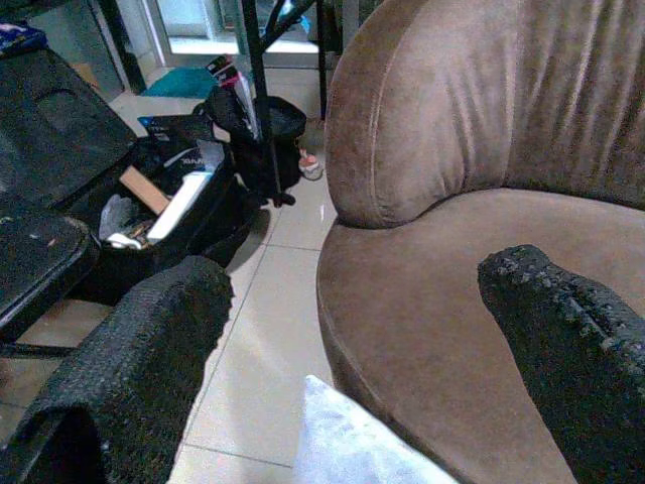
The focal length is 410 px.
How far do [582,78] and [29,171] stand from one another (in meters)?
1.19

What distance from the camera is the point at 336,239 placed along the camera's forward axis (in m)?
0.68

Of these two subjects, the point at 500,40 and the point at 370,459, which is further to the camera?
the point at 500,40

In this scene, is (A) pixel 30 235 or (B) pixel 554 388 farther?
(A) pixel 30 235

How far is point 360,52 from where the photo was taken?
0.57 meters

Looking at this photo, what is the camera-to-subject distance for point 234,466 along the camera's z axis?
2.600 feet

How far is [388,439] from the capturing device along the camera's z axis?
45.2 cm

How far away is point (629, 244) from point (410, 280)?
1.069ft

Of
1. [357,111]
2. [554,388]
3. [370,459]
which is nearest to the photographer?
[554,388]

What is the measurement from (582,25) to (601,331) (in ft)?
2.31

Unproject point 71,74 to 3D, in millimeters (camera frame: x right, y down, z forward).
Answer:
(-700, -472, 1176)

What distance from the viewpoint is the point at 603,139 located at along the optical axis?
24.83 inches

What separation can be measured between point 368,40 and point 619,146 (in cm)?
41.8

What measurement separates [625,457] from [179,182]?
51.35 inches

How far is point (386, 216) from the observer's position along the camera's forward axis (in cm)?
63.6

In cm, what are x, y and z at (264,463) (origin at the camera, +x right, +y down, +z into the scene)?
(-10.1, 42.9, 79.1)

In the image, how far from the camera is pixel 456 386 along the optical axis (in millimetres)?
454

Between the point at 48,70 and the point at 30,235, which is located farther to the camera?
the point at 48,70

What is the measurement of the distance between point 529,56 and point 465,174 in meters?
0.20

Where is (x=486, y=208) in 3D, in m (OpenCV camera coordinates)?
(0.279, -0.052, 0.676)

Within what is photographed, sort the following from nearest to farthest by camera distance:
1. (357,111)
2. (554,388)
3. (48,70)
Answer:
(554,388), (357,111), (48,70)

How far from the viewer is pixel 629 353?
6.1 centimetres

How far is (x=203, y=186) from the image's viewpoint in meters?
1.05
